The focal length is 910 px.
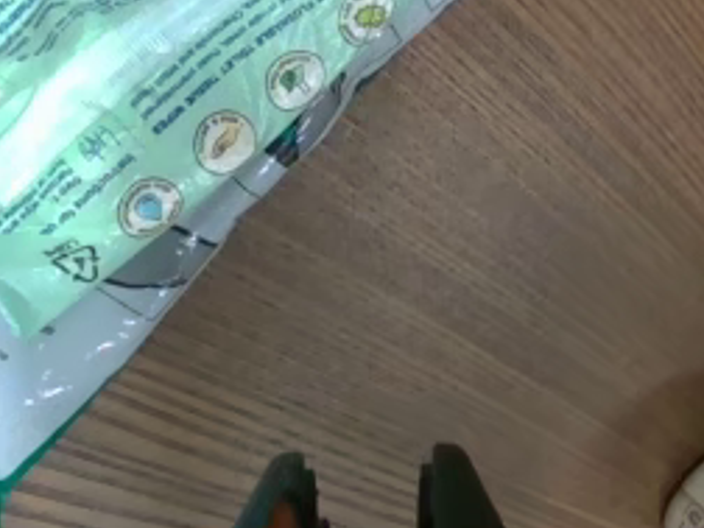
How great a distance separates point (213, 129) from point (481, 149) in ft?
0.303

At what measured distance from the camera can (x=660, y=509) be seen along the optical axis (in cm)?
39.3

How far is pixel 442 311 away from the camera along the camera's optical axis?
271 millimetres

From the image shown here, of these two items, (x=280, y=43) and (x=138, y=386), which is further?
(x=138, y=386)

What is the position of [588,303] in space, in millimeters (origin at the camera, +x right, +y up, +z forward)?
(77, -12, 297)

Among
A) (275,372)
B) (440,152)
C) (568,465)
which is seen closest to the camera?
(440,152)

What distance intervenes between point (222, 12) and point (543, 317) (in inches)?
6.58

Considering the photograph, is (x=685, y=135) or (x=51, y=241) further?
(x=685, y=135)

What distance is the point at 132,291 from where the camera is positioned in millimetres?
204

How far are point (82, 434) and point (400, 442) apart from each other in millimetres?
103

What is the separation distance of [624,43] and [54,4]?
0.158m

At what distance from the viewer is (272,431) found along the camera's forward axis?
0.270 m

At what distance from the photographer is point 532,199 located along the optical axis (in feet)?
0.855

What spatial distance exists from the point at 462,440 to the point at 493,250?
0.077m

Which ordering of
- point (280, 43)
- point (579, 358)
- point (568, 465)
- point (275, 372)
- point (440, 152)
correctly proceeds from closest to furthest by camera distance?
point (280, 43) → point (440, 152) → point (275, 372) → point (579, 358) → point (568, 465)

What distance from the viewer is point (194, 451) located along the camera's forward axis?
0.859ft

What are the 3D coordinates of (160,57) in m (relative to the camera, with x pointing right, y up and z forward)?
(-0.035, 0.038, 0.163)

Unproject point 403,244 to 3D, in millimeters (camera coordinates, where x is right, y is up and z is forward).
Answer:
(14, 6, 251)

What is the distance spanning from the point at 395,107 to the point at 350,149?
0.050 feet

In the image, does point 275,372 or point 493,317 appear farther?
point 493,317

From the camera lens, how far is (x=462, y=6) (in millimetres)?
216

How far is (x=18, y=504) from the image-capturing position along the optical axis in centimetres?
24.6

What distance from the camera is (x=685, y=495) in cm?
38.0
